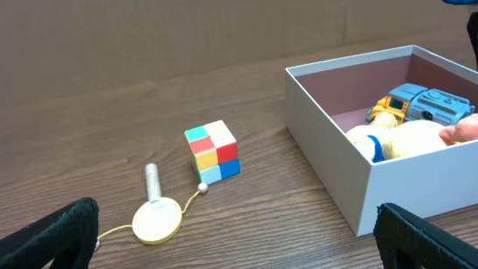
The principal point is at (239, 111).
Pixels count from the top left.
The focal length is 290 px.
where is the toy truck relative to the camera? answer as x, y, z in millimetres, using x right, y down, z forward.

[201, -11, 323]

